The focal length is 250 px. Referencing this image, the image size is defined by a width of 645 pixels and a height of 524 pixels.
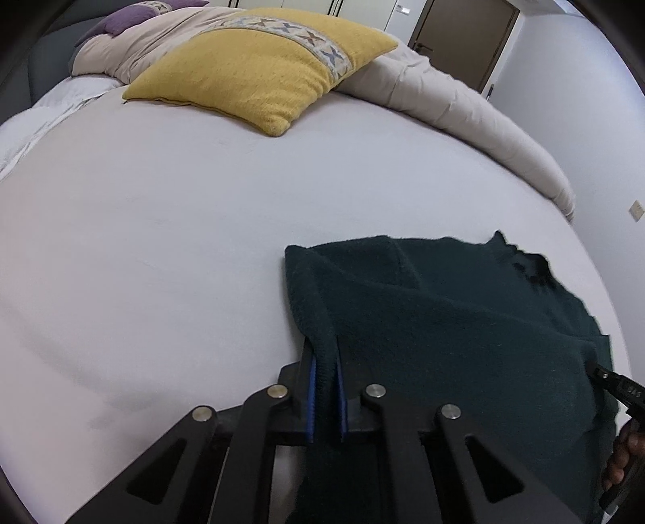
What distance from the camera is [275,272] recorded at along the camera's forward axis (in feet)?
0.461

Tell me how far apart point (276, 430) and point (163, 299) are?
94 mm

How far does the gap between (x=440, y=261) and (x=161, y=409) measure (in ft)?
0.637

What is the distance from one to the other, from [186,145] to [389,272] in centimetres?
23.4

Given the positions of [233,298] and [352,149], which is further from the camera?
[352,149]

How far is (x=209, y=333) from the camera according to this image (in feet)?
0.362

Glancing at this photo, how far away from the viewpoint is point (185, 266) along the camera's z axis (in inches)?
5.02

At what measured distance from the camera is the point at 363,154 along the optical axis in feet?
0.859

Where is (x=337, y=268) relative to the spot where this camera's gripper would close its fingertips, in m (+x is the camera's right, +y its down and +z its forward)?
(0.008, -0.039, 0.010)

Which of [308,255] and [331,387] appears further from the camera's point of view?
[308,255]

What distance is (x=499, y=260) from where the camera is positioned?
19.3 cm

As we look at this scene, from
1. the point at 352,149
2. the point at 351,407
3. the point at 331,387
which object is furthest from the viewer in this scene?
the point at 352,149

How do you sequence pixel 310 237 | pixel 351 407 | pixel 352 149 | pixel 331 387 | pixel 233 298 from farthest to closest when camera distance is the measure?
pixel 352 149 > pixel 310 237 > pixel 233 298 > pixel 331 387 > pixel 351 407

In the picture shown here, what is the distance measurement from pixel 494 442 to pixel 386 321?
0.083 m

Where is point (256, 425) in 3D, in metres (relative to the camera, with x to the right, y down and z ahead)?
(-0.019, 0.044, 0.060)

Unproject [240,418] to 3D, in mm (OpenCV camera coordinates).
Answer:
(-25, 43, 62)

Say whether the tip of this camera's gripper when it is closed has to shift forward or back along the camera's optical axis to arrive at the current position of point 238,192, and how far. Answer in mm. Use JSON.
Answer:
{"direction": "forward", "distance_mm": 44}

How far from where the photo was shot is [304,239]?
16.1 cm

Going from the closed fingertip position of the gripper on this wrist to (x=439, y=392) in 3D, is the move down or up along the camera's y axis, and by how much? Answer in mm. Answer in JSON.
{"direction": "down", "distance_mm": 26}

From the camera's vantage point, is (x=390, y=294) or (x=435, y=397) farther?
(x=390, y=294)

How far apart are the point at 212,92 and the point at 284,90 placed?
0.105m

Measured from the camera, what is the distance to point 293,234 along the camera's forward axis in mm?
161

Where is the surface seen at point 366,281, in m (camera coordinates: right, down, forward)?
(0.025, 0.003, 0.138)

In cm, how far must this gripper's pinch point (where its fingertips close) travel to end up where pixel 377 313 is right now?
3.3

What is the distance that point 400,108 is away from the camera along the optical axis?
17.69 inches

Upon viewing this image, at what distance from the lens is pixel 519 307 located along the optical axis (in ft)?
0.536

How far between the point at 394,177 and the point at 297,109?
0.498 ft
